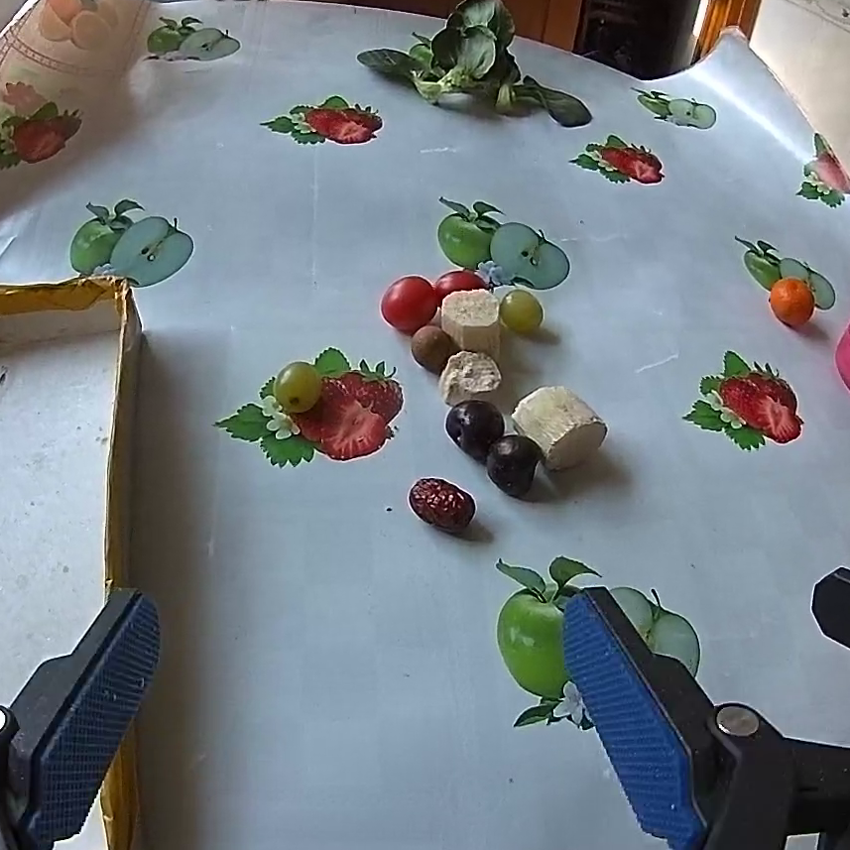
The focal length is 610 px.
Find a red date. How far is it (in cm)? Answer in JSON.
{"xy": [443, 504], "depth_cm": 26.1}
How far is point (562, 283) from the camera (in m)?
0.38
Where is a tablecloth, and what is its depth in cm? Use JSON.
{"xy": [24, 109], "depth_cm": 42.0}
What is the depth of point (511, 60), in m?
0.48
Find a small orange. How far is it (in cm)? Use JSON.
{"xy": [789, 301], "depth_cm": 35.0}
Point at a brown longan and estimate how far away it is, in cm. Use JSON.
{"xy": [435, 348], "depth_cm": 32.3}
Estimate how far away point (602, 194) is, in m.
0.44
